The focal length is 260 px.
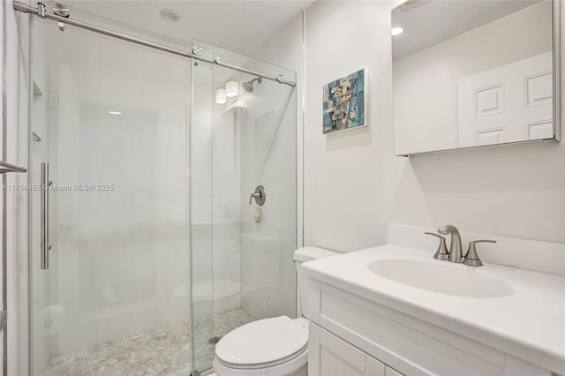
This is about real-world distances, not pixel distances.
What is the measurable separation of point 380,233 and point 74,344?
1.97 meters

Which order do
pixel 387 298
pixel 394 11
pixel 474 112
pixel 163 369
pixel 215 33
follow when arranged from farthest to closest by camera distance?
pixel 215 33
pixel 163 369
pixel 394 11
pixel 474 112
pixel 387 298

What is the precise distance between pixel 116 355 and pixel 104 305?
0.33 m

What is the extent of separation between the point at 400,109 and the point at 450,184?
0.42m

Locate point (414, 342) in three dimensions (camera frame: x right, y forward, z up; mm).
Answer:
(343, 681, -400)

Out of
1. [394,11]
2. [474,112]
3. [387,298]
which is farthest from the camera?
[394,11]

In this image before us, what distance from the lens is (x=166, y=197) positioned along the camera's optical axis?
2049 millimetres

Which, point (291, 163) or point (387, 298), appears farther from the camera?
point (291, 163)

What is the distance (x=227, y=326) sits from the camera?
1.81m

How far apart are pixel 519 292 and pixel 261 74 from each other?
5.88ft

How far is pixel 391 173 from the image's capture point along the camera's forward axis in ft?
4.35

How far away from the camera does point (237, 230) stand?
1.89 metres

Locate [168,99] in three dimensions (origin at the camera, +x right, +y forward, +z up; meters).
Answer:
(-0.90, 2.06, 0.70)

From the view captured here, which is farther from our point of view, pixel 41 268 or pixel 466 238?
pixel 41 268

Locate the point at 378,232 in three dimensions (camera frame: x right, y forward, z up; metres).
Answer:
(0.50, 1.38, -0.23)

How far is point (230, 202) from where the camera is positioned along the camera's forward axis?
72.5 inches

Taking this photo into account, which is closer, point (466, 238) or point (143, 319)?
point (466, 238)

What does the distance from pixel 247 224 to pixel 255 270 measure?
345mm

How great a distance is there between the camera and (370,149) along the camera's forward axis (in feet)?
4.70

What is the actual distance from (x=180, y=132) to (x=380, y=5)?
1.60 m

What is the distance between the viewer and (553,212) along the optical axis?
2.83 ft

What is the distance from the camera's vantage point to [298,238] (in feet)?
6.31

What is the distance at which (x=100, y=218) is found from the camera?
1767mm
